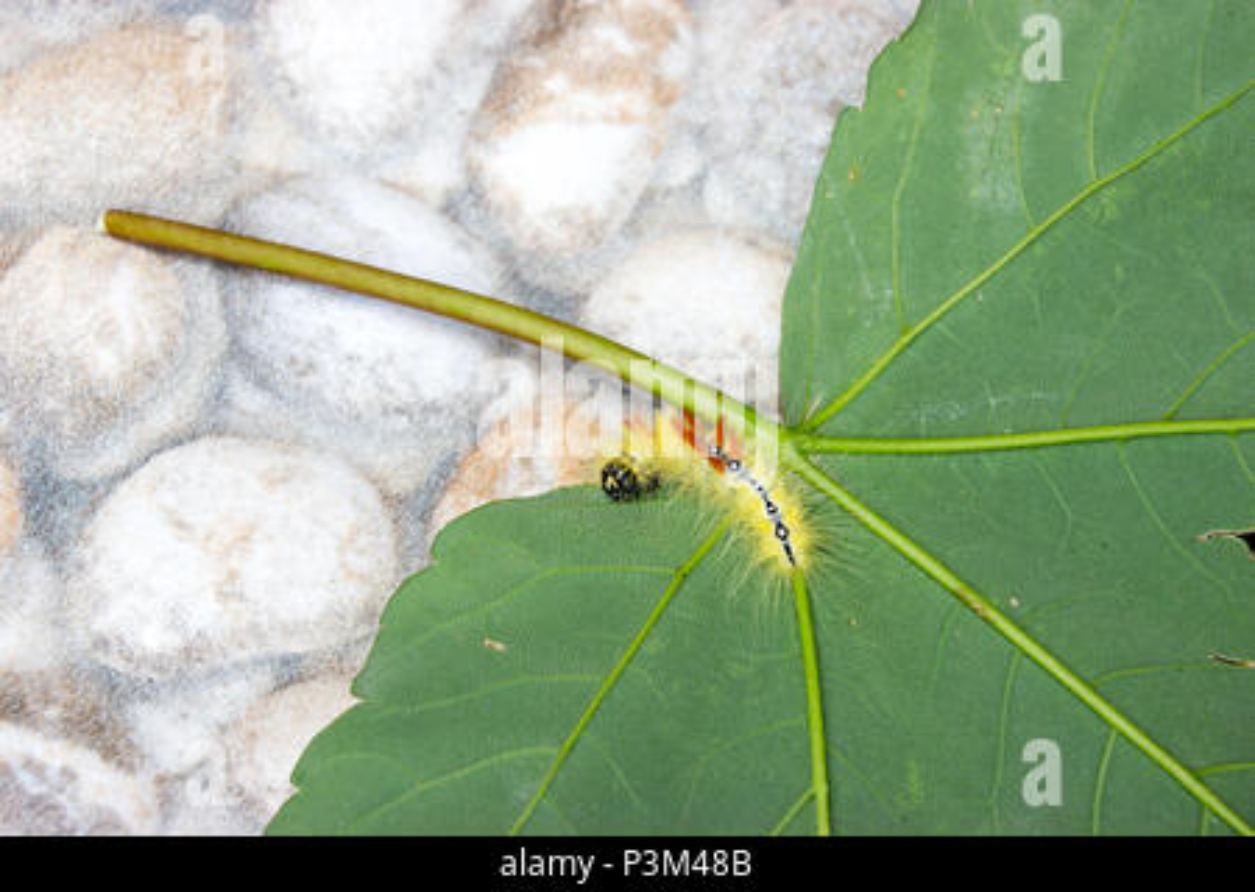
width of the hairy caterpillar at pixel 715,486? Approximately 0.7 centimeters.
What's the camera depth reading for the hairy caterpillar at pixel 715,486? Approximately 18.7 centimeters.
